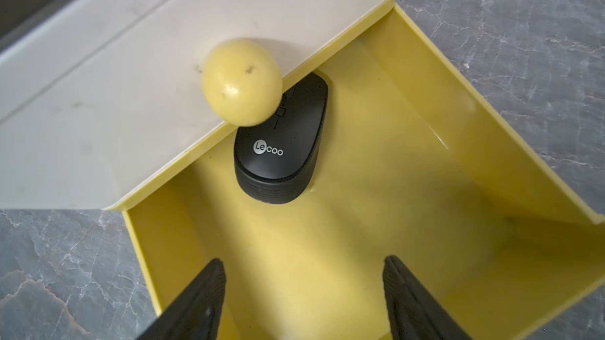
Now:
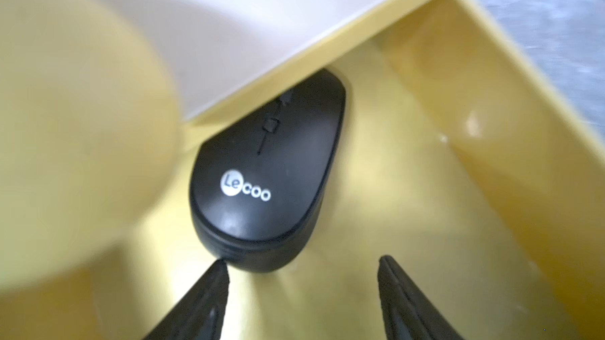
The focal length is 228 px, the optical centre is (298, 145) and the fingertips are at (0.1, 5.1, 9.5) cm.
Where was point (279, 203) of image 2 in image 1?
[288, 156]
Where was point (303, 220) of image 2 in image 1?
[304, 165]
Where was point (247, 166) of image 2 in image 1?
[268, 137]
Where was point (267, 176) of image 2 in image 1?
[280, 141]
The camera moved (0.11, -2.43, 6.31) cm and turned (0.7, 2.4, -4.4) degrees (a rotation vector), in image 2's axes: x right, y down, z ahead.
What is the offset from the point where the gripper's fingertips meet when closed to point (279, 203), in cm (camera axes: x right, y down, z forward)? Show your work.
Match in image 1: (288, 156)
Lens distortion: small, but non-square pixels can throw off triangulation
Estimated depth ≈ 8.8 cm
Right of the camera = (x − centre x) × depth / focal length = (279 − 298) × 8.8 / 228 = -0.7 cm
Down from the camera = (y − centre y) × depth / focal length = (203 − 145) × 8.8 / 228 = 2.2 cm
From the fingertips = (right, down, depth) − fingertips = (-0.7, 2.2, 8.8) − (0.1, 5.1, 9.5) = (-0.8, -2.9, -0.7) cm
Would the fingertips close on that exact spot? no
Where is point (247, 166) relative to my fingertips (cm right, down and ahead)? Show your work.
Match in image 1: (268, 137)
Lens distortion: small, but non-square pixels can throw off triangulation
Estimated depth ≈ 9.2 cm
Right of the camera = (x − centre x) × depth / focal length = (247 − 298) × 9.2 / 228 = -2.1 cm
Down from the camera = (y − centre y) × depth / focal length = (166 − 145) × 9.2 / 228 = 0.8 cm
From the fingertips = (right, down, depth) − fingertips = (-2.1, 0.8, 9.2) − (0.1, 5.1, 9.5) = (-2.2, -4.3, -0.3) cm
Would the fingertips close on that exact spot? no
